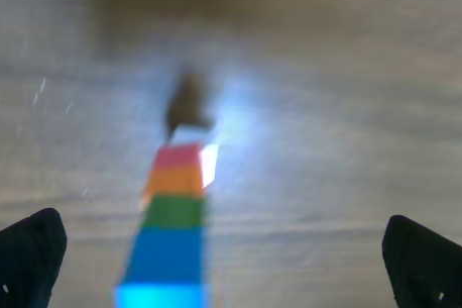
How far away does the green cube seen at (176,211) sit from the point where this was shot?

5 inches

